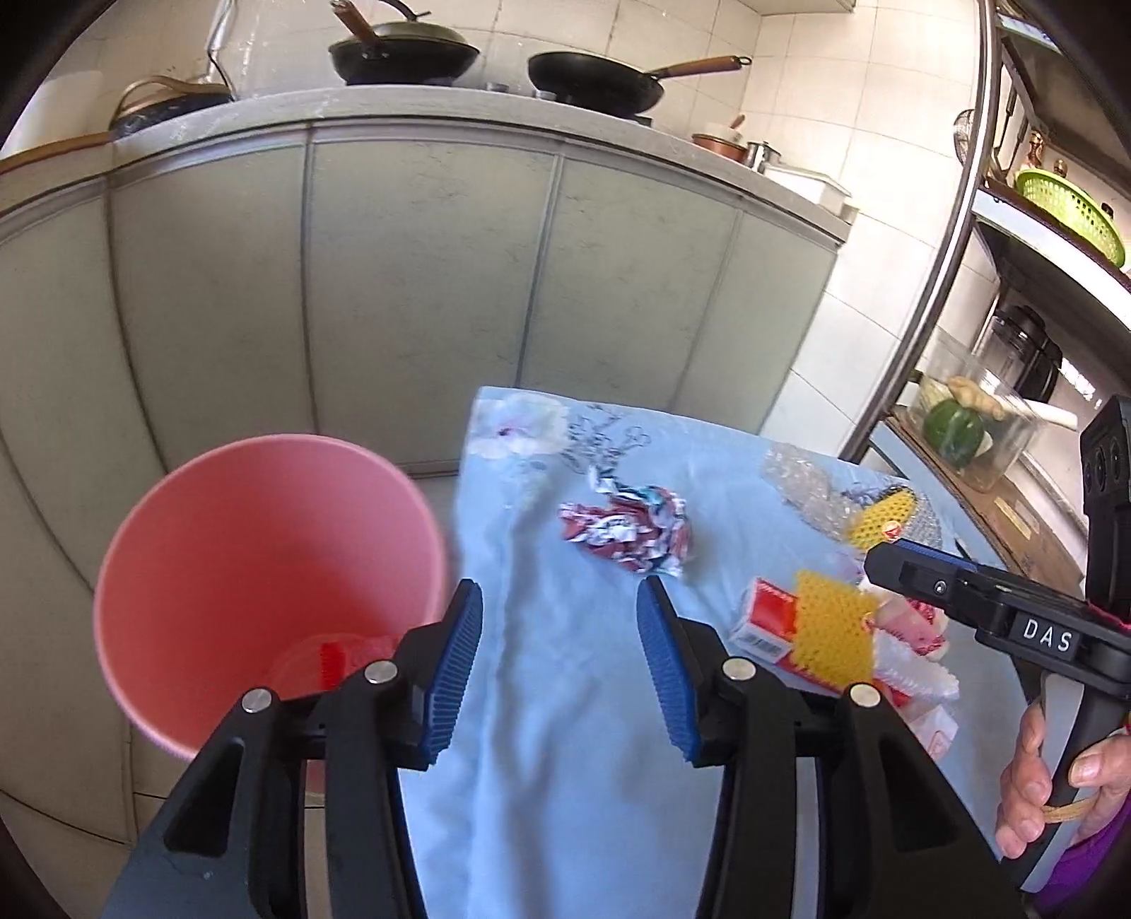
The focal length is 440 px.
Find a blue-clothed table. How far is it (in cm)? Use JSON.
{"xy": [565, 707], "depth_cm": 18.3}
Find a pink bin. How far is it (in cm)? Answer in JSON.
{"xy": [234, 565], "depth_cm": 26.6}
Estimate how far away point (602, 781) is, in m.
0.16
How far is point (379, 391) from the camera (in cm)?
73.9
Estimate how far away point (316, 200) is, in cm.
47.3
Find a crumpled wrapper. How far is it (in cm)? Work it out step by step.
Location: (626, 531)
Opposite edges: (614, 562), (634, 486)
Apparent size = sqrt((634 - 614)^2 + (562 - 486)^2) = 79 px
True size ≈ 4.3 cm
Depth = focal length * true size / apparent size = 440 * 4.3 / 79 = 23.9 cm
